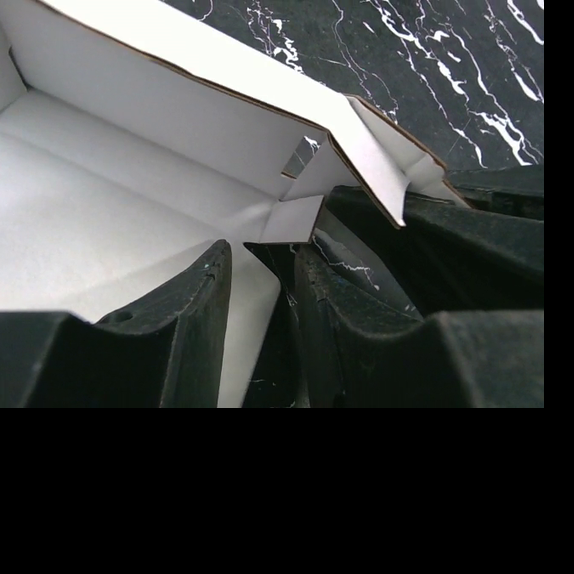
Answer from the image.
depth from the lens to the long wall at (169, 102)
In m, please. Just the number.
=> 0.134
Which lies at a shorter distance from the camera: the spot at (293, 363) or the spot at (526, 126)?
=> spot at (293, 363)
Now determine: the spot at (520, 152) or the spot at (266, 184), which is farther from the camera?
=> spot at (520, 152)
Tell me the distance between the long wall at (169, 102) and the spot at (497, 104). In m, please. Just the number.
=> 0.235
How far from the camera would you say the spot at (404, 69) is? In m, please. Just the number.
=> 0.244
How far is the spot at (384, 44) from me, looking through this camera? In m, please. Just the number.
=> 0.248
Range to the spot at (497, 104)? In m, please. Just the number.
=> 0.259
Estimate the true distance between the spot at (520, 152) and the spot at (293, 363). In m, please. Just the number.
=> 0.209
